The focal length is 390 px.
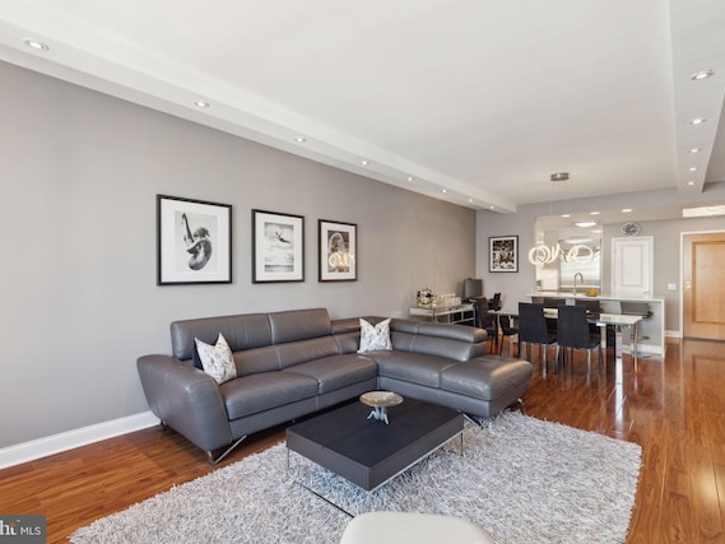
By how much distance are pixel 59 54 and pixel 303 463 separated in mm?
3013

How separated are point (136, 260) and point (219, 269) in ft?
2.43

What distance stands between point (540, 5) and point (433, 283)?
5.20 metres

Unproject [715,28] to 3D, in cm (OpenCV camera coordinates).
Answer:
(178, -123, 194)

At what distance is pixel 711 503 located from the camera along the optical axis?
222 centimetres

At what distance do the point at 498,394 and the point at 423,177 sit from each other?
3.02m

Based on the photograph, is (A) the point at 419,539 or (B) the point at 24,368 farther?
(B) the point at 24,368

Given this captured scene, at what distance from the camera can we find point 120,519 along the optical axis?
6.89 ft

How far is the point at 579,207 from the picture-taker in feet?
22.7

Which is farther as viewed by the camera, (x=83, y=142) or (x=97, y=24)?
(x=83, y=142)

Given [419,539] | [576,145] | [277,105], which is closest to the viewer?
[419,539]

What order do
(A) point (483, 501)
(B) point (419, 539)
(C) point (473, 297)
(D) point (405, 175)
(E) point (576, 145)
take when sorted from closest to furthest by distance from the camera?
(B) point (419, 539) → (A) point (483, 501) → (E) point (576, 145) → (D) point (405, 175) → (C) point (473, 297)

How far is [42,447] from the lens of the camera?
111 inches

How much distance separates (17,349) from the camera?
108 inches

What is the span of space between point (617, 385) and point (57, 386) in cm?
544

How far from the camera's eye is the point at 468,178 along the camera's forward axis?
226 inches

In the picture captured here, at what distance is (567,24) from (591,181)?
4.15 metres

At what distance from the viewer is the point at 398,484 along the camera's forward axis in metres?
2.42

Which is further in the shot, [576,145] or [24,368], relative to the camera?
[576,145]

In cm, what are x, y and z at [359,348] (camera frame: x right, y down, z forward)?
(-3, 88, 448)

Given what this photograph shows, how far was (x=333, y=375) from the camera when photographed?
3.51 m

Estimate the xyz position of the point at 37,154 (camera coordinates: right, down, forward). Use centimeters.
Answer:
(-234, -84, 281)

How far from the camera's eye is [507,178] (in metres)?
5.69
